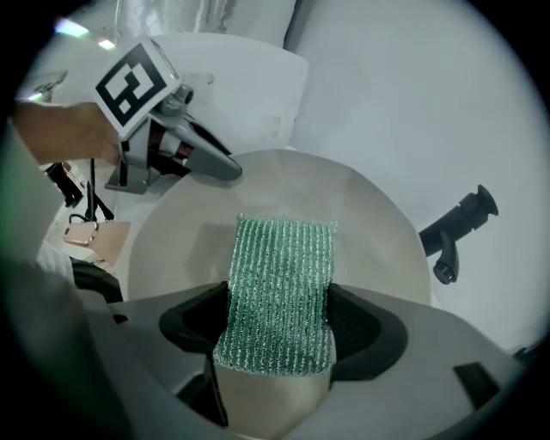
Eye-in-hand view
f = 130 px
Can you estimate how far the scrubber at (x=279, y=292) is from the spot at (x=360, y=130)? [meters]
Around 0.320 meters.
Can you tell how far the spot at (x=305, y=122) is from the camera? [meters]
I'd say 0.297 meters.
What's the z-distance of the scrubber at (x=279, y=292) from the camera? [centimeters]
Roughly 7.7 centimeters.
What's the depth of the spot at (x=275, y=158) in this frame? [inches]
About 7.3 inches.
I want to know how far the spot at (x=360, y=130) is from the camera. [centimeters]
Around 21.1 centimeters.
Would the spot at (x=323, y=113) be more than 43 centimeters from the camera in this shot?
No.
